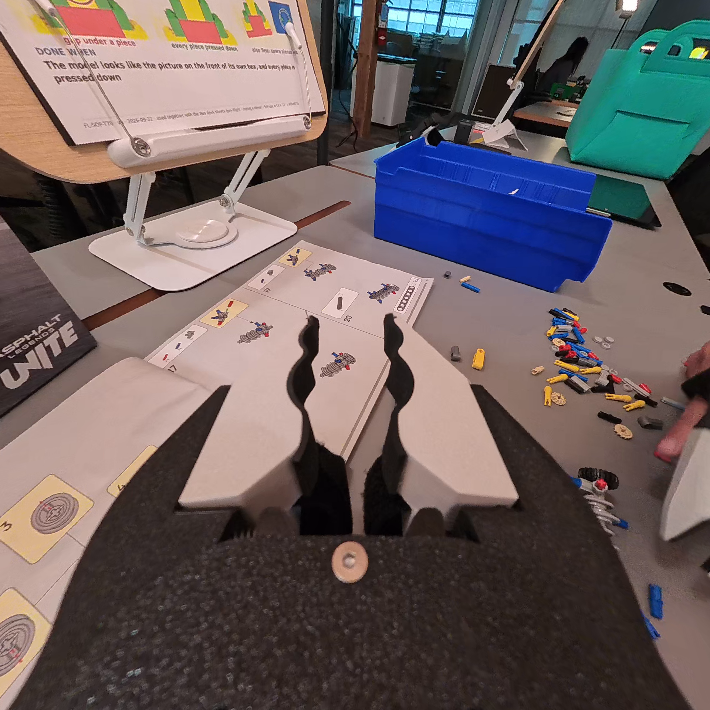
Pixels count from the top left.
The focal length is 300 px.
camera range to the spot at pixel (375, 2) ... 307.0 cm
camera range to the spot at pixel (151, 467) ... 6.9 cm
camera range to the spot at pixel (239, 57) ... 28.2 cm
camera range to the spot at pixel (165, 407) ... 21.5 cm
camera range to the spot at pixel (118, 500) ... 6.2 cm
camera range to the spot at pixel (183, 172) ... 135.5 cm
